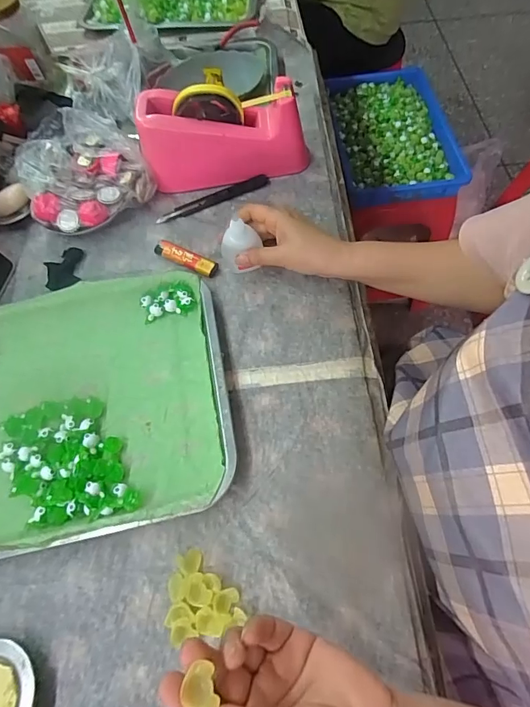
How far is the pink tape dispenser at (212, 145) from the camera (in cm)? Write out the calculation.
Edge pixels: (139, 146), (301, 122)
Real span across the view ~ 20.0 cm
Apparent span = sqrt((301 - 139)**2 + (146 - 122)**2) = 164 px
Focal length ~ 420 px
Distance from the camera = focal length * real span / apparent span = 420 * 20.0 / 164 = 51.2 cm
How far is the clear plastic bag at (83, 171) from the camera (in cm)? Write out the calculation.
Edge pixels: (24, 188), (138, 141)
Real span across the view ~ 15.3 cm
Apparent span = sqrt((138 - 24)**2 + (188 - 141)**2) = 123 px
Distance from the camera = focal length * real span / apparent span = 420 * 15.3 / 123 = 52.2 cm
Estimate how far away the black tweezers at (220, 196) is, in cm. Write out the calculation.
Edge pixels: (157, 220), (269, 178)
Real span across the view ~ 15.3 cm
Apparent span = sqrt((269 - 157)**2 + (220 - 178)**2) = 120 px
Distance from the camera = focal length * real span / apparent span = 420 * 15.3 / 120 = 53.5 cm
